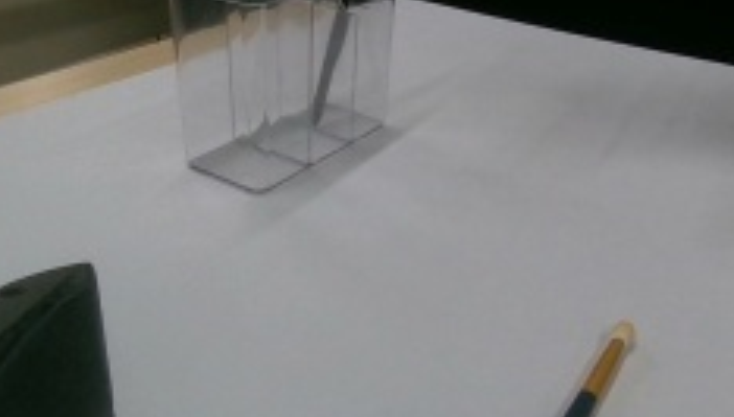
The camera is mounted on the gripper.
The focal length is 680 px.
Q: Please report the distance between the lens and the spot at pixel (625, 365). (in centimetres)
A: 26.9
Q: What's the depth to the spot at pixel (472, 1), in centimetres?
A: 106.4
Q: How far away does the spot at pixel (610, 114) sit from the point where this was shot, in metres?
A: 0.491
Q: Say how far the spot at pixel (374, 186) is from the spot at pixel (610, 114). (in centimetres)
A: 20.9
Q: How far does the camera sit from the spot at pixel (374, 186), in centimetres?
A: 38.3
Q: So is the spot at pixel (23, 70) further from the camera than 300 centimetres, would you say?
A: No.
